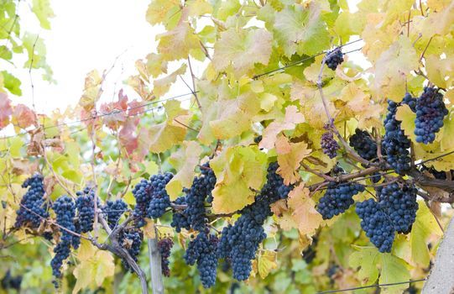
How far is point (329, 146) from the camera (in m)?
1.611
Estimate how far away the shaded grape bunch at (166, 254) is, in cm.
239.6
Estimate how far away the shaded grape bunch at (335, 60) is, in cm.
177.2
